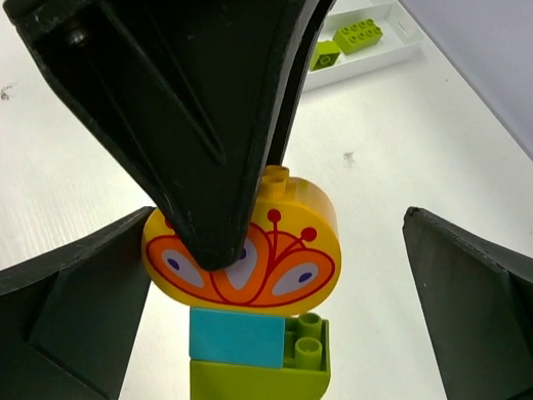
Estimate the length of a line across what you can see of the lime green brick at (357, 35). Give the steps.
Actual span ≈ 3.5 cm
Opposite edges: (353, 24), (362, 48)
Span in the image = √((362 − 353)² + (48 − 24)²) = 26 px
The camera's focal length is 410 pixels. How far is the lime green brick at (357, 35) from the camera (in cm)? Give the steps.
Depth = focal length × actual span / span in the image = 410 × 3.5 / 26 = 55.2 cm
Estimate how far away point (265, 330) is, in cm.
12.9
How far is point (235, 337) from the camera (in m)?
0.130
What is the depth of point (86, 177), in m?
0.367
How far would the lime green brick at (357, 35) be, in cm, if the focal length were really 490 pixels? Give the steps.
Depth = focal length × actual span / span in the image = 490 × 3.5 / 26 = 66.0 cm
